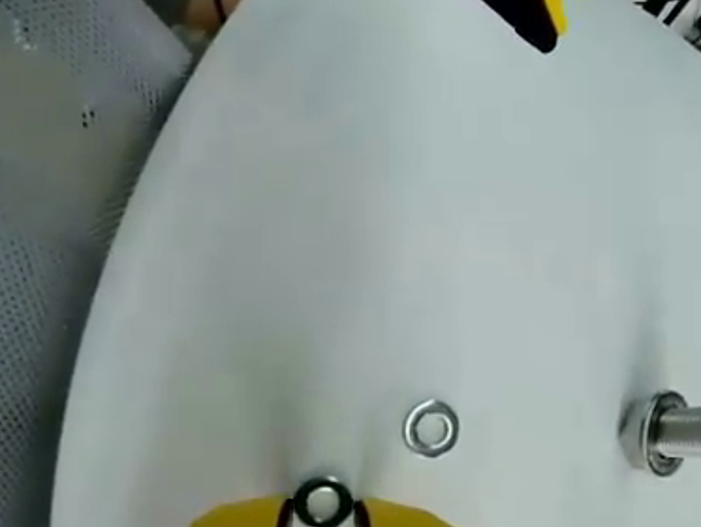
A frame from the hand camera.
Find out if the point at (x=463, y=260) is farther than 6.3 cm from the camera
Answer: Yes
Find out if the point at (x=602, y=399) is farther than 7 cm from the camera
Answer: Yes
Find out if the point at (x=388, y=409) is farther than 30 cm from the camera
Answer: No
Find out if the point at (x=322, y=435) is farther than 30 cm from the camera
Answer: No
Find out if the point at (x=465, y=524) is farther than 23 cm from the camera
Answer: No
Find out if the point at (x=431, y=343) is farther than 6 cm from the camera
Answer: Yes
